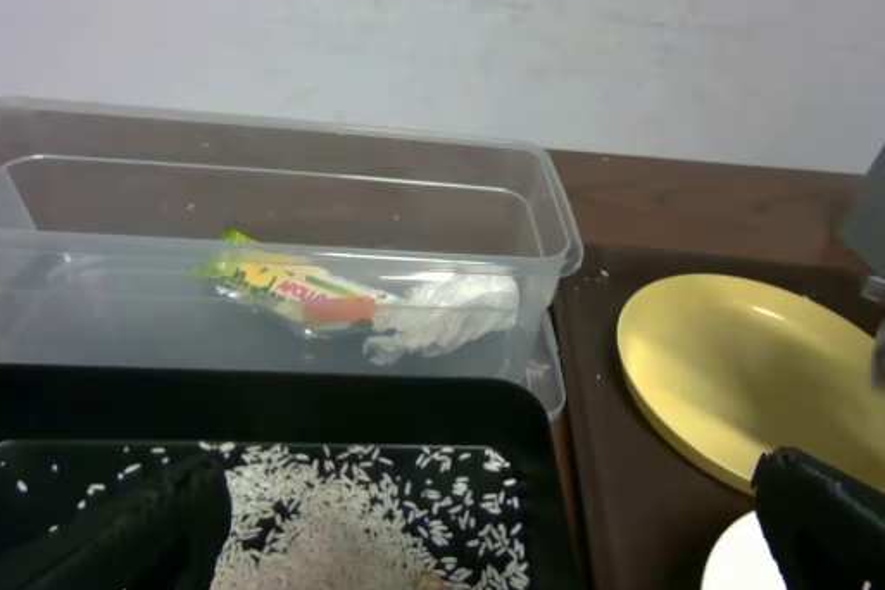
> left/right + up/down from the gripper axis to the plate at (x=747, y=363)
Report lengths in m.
0.168 m to the right and 0.133 m down
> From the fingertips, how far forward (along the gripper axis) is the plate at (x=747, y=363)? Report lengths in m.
0.232 m
